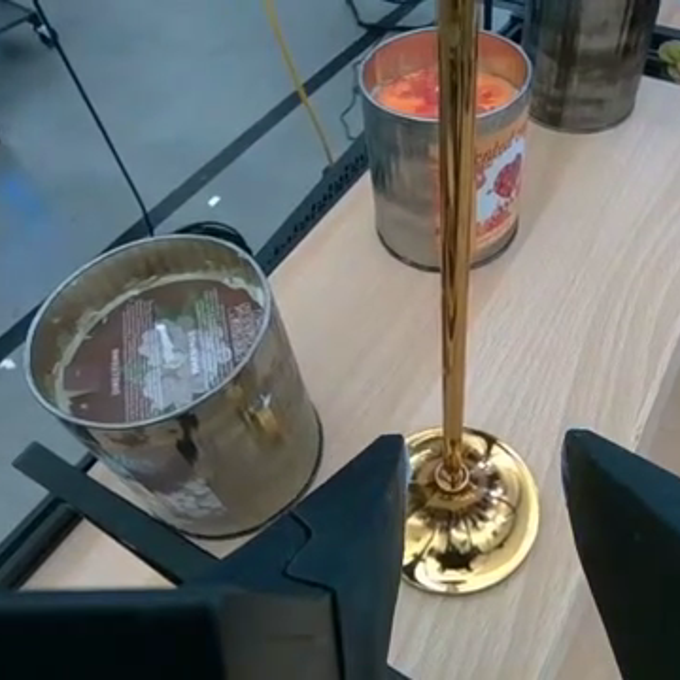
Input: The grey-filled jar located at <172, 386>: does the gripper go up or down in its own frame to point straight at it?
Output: In the tool frame, the vertical direction toward the grey-filled jar located at <172, 386> is down.
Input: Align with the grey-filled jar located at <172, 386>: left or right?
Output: To line up with the grey-filled jar located at <172, 386>, the gripper must shift left.
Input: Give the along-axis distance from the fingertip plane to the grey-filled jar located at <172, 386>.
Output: The along-axis distance from the fingertips to the grey-filled jar located at <172, 386> works out to 0.082m.
